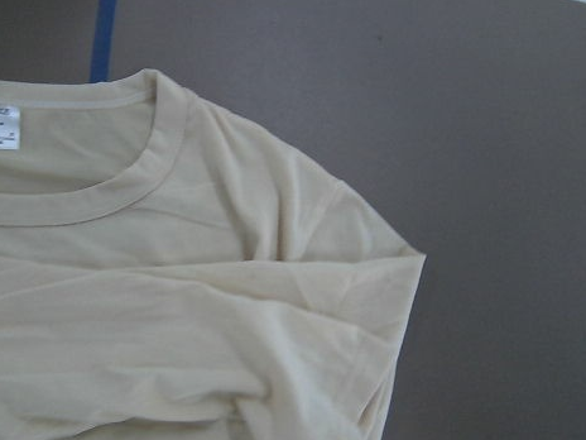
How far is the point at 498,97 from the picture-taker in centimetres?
44.1

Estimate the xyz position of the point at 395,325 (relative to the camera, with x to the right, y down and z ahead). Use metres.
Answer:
(0.062, 0.064, 0.358)

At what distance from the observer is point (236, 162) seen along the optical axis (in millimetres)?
354

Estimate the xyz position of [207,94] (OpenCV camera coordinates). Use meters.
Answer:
(-0.053, -0.078, 0.362)

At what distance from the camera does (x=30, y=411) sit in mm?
278

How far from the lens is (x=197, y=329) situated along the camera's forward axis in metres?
0.317

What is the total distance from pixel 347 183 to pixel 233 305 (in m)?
0.110

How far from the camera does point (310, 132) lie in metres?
0.379

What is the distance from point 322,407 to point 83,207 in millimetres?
171

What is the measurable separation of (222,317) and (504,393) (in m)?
0.183

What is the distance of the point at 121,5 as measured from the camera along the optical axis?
0.359 meters

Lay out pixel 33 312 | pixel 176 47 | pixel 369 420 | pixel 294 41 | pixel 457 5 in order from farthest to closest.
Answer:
pixel 457 5 → pixel 294 41 → pixel 176 47 → pixel 369 420 → pixel 33 312

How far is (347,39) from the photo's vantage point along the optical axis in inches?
16.15

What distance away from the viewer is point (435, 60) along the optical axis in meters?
0.431

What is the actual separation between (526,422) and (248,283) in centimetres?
19.4

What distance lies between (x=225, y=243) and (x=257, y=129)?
3.02 inches

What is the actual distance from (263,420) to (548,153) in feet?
0.937

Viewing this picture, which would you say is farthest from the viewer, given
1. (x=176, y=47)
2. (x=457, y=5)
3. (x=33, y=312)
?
(x=457, y=5)

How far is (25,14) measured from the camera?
0.336 metres

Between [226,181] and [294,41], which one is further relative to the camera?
[294,41]

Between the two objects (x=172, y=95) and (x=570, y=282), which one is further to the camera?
(x=570, y=282)

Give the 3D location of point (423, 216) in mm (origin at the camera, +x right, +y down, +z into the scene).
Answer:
(85, -2, 388)

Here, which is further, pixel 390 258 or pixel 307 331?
pixel 390 258
